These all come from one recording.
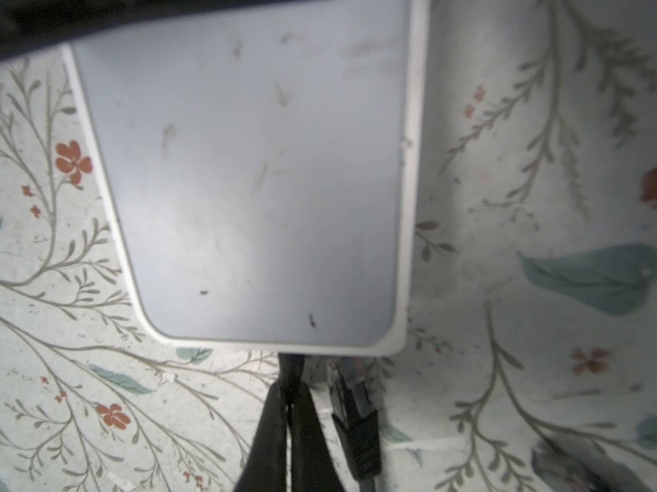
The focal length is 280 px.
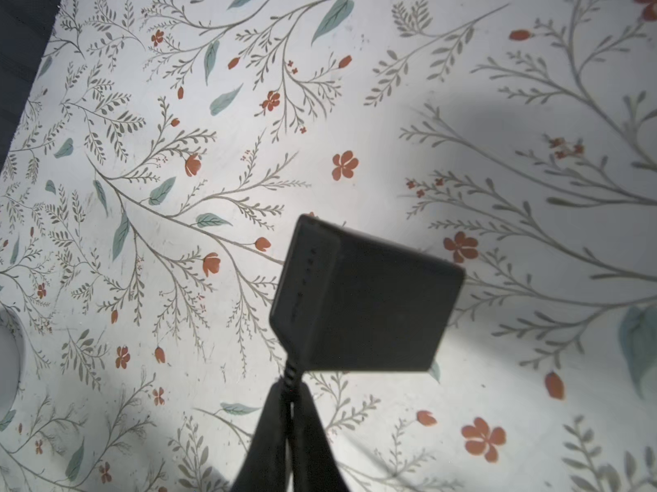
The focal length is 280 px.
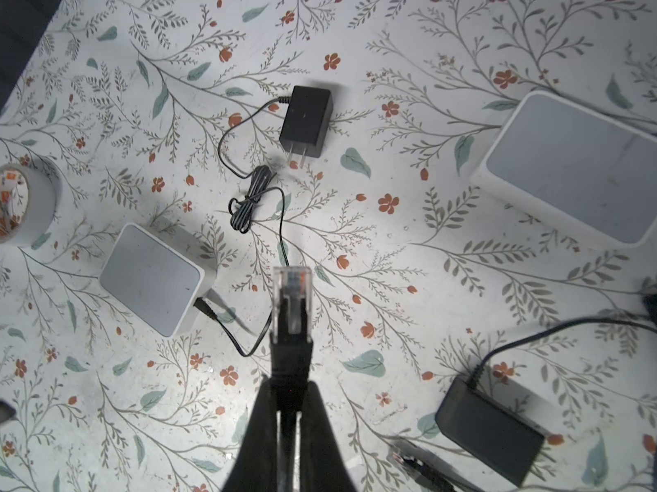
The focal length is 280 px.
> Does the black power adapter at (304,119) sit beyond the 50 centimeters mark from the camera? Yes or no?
No
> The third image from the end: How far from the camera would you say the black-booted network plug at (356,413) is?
Roughly 8.9 centimeters.
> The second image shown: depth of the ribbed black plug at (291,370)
About 8.0 centimeters from the camera.
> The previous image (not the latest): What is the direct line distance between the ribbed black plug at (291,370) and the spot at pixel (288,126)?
About 14.7 centimeters, straight-line.
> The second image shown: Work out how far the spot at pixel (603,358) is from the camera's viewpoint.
I'd estimate 13.0 centimeters.
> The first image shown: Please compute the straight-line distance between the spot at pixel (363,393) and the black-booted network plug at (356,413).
About 0.6 centimeters, straight-line.
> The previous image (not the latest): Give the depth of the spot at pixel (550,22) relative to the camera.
Around 14.7 centimeters.
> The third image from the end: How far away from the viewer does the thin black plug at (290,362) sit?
I'd estimate 8.3 centimeters.
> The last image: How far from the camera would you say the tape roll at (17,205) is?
29.2 centimeters.
